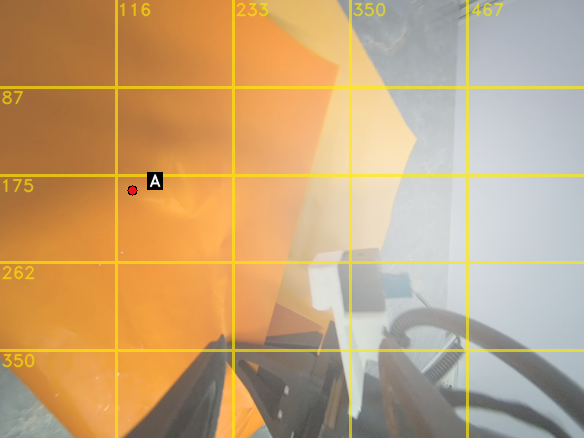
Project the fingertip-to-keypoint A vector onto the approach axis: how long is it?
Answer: approximately 0.103 m
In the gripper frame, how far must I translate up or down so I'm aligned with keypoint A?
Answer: 0.025 m up
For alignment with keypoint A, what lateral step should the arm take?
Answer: 0.114 m to the left
